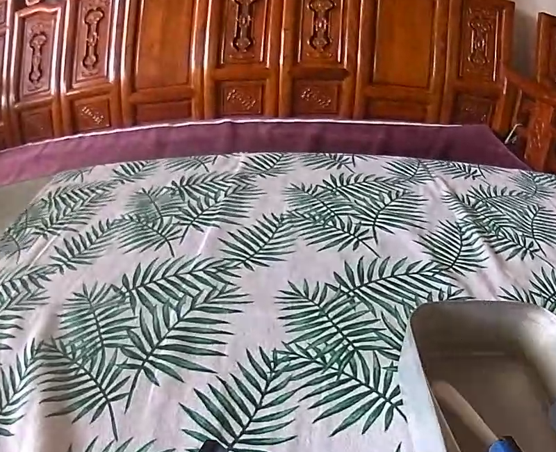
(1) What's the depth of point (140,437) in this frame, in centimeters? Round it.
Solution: approx. 25 centimeters
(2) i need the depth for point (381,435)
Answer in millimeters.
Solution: approx. 244 millimeters
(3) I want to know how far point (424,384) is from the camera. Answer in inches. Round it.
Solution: approx. 8 inches
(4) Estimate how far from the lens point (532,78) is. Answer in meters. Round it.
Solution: approx. 1.21 meters
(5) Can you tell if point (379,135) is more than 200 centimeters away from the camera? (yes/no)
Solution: no
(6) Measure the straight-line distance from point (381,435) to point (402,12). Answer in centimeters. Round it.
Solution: approx. 125 centimeters
